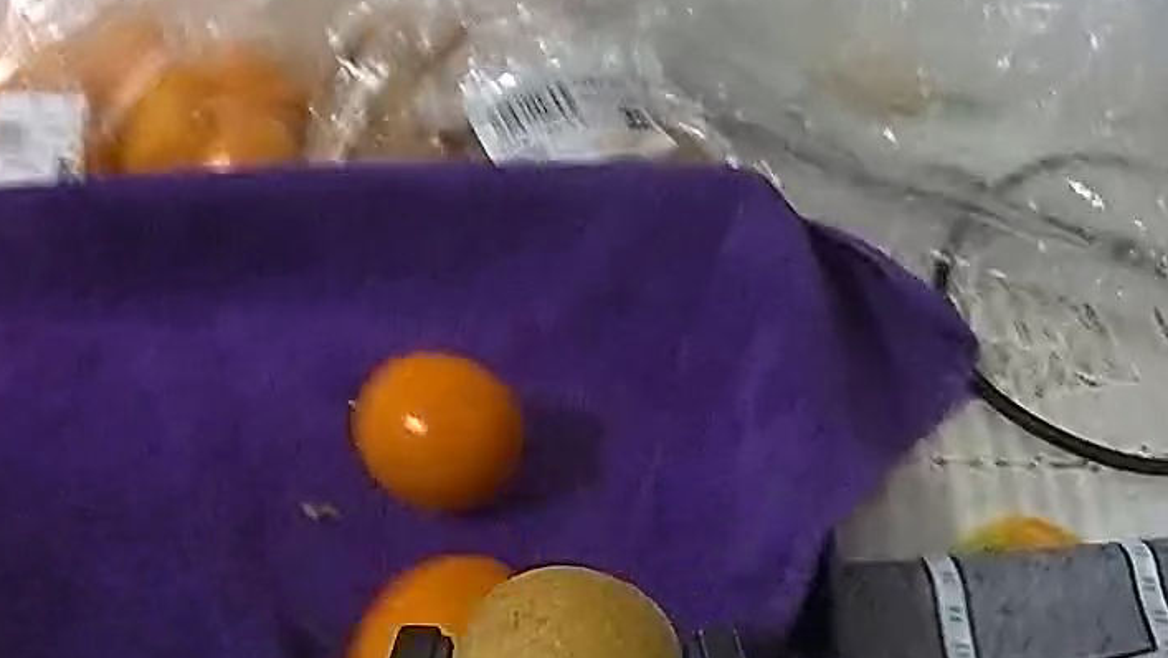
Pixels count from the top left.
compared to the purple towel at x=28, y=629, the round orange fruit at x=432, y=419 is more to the right in this shot.
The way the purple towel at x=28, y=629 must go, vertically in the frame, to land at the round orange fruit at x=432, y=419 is up.
